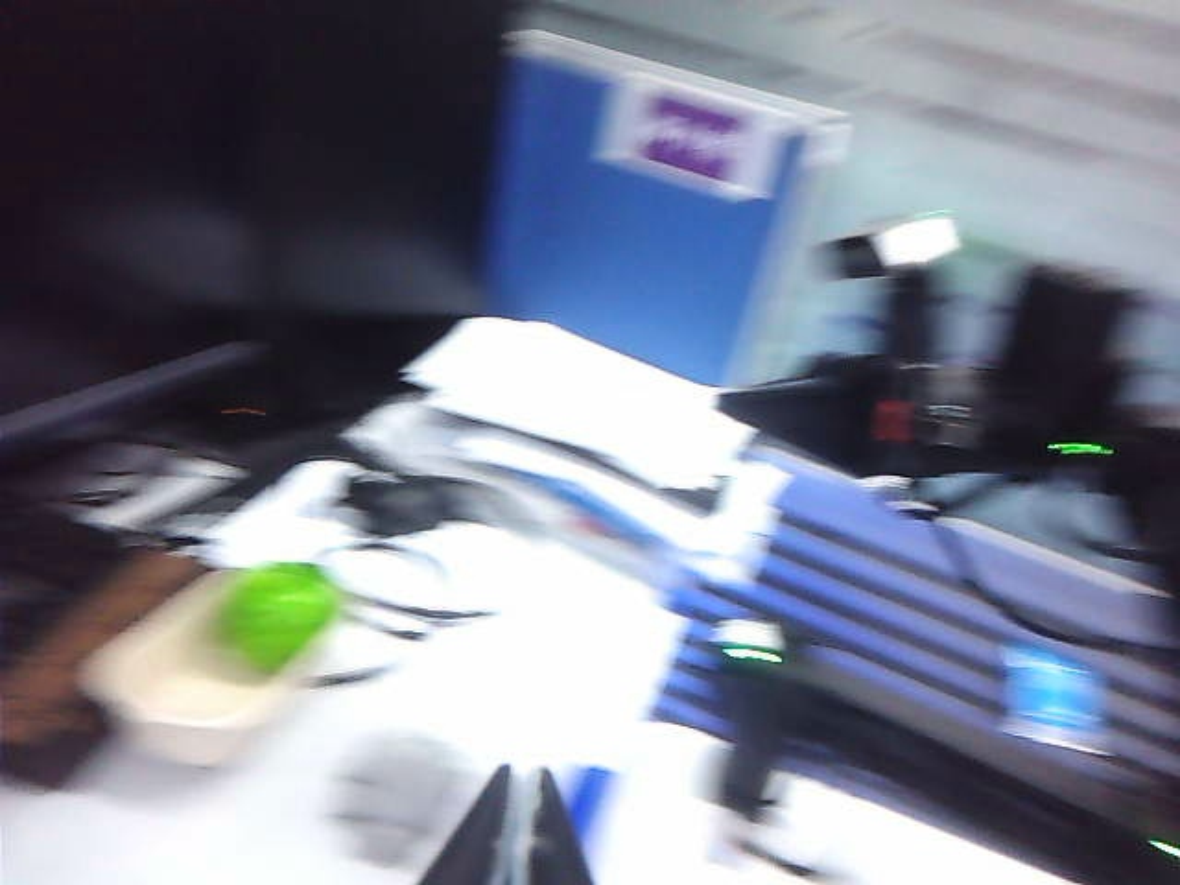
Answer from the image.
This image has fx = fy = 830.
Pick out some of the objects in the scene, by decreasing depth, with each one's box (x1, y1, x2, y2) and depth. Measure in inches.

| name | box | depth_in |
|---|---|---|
| blue box | [487, 31, 848, 384] | 39.2 |
| white paper stack | [406, 317, 754, 489] | 38.6 |
| black cable | [900, 507, 1180, 660] | 38.2 |
| black monitor | [0, 0, 505, 431] | 25.2 |
| green ball | [218, 562, 339, 673] | 23.4 |
| beige plastic tray | [81, 572, 328, 765] | 22.5 |

